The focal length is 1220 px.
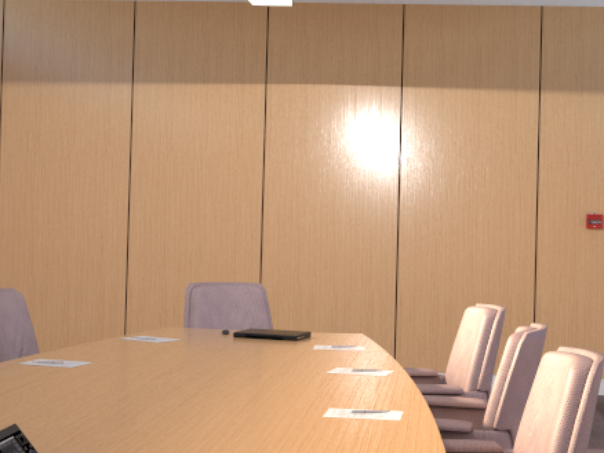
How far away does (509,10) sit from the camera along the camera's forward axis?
954 cm

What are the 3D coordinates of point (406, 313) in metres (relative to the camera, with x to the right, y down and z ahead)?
(0.82, 0.68, 9.65)

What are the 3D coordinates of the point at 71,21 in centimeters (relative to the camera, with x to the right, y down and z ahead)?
(-187, -167, 995)

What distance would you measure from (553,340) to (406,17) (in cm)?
280

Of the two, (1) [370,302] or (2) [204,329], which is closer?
(2) [204,329]

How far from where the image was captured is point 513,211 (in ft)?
31.3

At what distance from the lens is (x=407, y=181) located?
9.65 meters

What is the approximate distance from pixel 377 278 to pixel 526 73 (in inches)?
78.7

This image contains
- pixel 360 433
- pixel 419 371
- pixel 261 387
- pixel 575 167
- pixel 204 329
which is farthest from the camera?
pixel 575 167

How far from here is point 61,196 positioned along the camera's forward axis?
9.97m

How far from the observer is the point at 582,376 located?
3529mm

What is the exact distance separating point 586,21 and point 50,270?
472 cm

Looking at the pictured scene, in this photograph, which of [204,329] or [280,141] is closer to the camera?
[204,329]

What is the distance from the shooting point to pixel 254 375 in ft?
15.0

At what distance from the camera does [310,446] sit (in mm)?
3197

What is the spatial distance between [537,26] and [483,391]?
15.9 feet

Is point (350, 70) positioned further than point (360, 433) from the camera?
Yes

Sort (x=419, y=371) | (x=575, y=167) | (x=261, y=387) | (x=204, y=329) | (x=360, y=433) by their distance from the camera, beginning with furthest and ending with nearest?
(x=575, y=167)
(x=204, y=329)
(x=419, y=371)
(x=261, y=387)
(x=360, y=433)

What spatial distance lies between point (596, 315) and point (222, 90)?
345cm

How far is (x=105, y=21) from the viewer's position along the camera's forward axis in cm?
992

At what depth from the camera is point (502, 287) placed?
956 cm

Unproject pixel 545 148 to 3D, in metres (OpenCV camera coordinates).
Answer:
(1.91, -0.62, 9.52)

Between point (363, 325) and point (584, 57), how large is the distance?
108 inches
